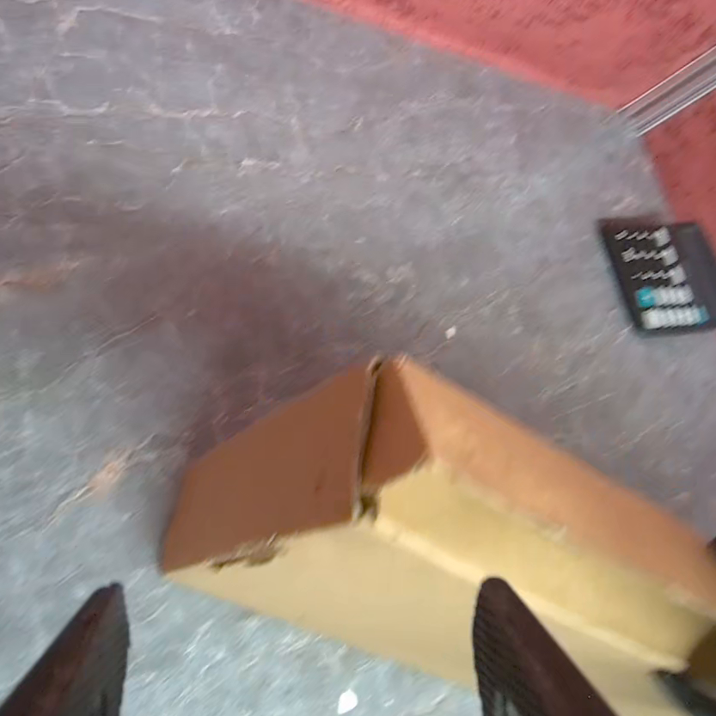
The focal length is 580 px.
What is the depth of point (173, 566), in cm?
26.9
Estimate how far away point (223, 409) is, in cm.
32.9
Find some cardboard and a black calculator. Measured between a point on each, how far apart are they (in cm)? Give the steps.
Cardboard: at (349, 517), depth ~ 16.6 cm
Black calculator: at (676, 296), depth ~ 61.5 cm
Offset across the image ~ 38.8 cm
Depth offset = 61.5 - 16.6 = 44.9 cm
Distance = sqrt(offset across the image**2 + depth offset**2) = sqrt(38.8**2 + 44.9**2) = 59.3 cm
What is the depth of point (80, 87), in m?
0.355
